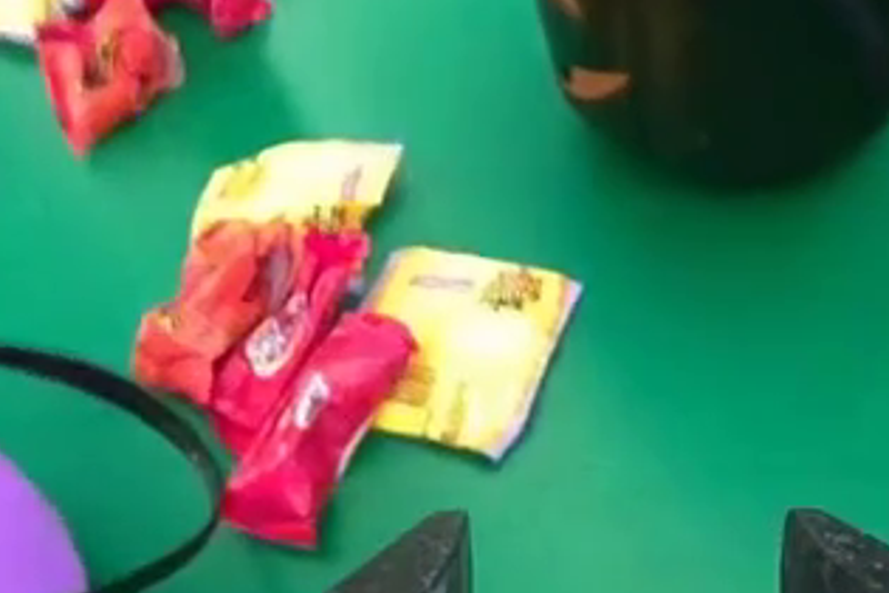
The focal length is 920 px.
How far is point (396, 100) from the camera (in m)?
0.42
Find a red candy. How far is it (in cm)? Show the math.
Location: (294, 461)
Edge pixels: (258, 538), (373, 314)
Size in pixels = sqrt((373 - 258)^2 + (538 - 314)^2) = 252 px
Real size ≈ 8.6 cm
Depth = focal length * real size / size in pixels = 920 * 8.6 / 252 = 31.4 cm
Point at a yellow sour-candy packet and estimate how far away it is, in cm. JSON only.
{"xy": [481, 309], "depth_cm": 33.7}
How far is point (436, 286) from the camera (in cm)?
34.9
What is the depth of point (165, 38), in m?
0.43
